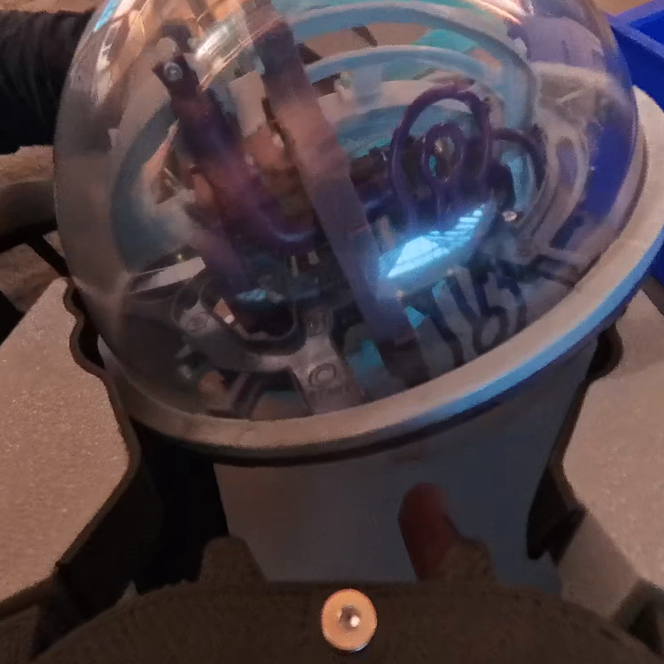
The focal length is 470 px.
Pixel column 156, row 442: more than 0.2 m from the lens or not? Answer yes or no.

Yes.

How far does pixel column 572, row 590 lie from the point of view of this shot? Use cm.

7.0 cm.

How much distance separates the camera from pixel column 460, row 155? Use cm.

8.6 cm.

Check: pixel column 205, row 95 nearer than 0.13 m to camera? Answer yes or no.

Yes.

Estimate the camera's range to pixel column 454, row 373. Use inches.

3.3 in.

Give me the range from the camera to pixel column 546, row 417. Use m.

0.198 m.

